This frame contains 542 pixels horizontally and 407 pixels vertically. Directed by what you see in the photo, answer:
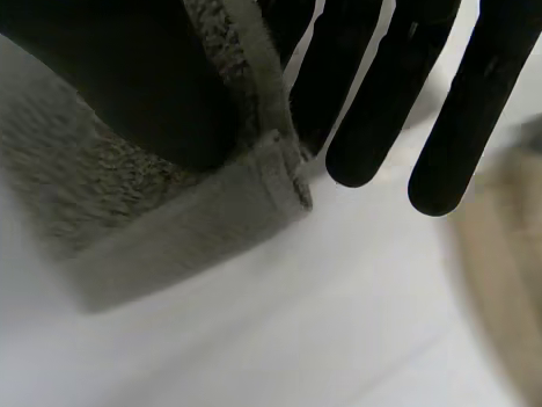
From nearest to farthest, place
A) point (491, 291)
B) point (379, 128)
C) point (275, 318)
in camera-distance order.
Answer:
point (379, 128)
point (275, 318)
point (491, 291)

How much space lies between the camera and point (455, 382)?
0.291 m

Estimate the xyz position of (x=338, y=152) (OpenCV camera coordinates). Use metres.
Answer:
(0.019, -0.015, 0.130)

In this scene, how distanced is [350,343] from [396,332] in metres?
0.036

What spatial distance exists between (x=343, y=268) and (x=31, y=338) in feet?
0.517

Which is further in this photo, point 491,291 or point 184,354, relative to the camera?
point 491,291

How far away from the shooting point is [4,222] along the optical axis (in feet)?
0.607

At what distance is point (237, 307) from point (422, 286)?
0.131 metres

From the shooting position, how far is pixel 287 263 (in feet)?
0.804

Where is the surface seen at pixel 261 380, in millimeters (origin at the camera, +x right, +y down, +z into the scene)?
(-5, 89, 229)

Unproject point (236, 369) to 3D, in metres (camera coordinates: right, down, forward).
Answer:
(-0.016, 0.081, 0.224)

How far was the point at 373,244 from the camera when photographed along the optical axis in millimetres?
276

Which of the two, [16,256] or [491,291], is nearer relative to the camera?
[16,256]

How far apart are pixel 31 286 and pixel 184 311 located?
0.211ft

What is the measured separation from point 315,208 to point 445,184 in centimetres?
14.4

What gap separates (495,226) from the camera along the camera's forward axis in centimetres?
30.9

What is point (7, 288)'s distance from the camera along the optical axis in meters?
0.184

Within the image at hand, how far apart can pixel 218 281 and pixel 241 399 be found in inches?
2.30

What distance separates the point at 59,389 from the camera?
0.619 ft

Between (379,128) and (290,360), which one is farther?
(290,360)

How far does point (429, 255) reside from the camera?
298mm

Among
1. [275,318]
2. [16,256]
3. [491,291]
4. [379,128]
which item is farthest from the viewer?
[491,291]

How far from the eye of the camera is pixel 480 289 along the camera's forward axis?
1.013ft
